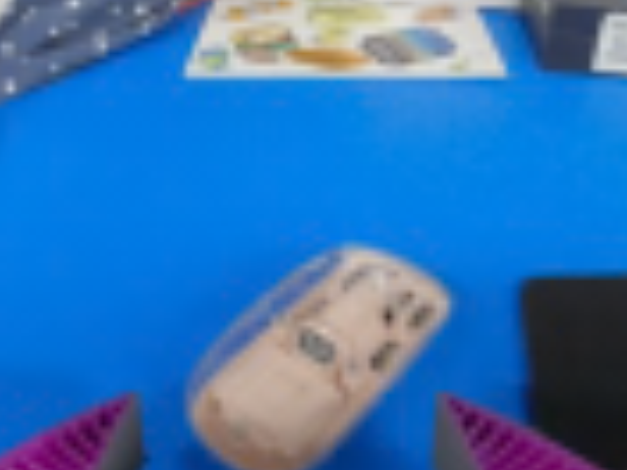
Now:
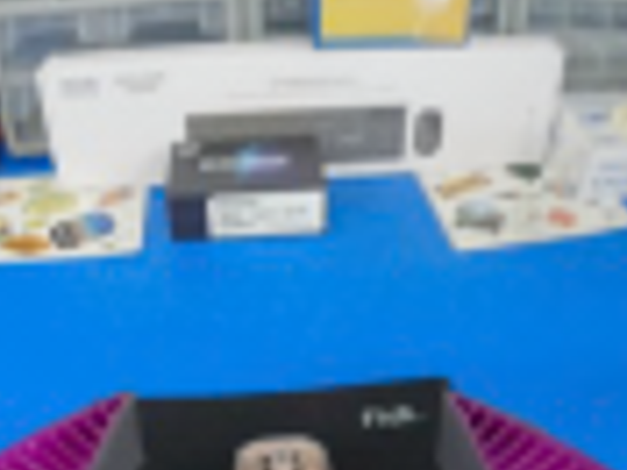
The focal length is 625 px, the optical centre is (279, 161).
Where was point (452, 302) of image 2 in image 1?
out of view
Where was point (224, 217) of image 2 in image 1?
[615, 44]
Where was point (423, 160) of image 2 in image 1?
out of view
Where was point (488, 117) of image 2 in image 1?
out of view
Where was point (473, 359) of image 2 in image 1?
out of view
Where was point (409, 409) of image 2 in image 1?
out of view
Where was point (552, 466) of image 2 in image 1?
on the gripper
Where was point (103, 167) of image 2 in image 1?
out of view
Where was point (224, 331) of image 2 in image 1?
out of view
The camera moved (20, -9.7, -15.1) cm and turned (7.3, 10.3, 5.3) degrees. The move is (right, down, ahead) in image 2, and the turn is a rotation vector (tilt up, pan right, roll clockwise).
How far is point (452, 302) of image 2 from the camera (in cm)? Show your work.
In image 1: out of view, so can't triangulate
Depth ≈ 49.7 cm
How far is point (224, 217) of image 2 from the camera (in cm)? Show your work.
In image 1: (615, 44)
Lens distortion: too large to triangulate
Depth ≈ 56.7 cm
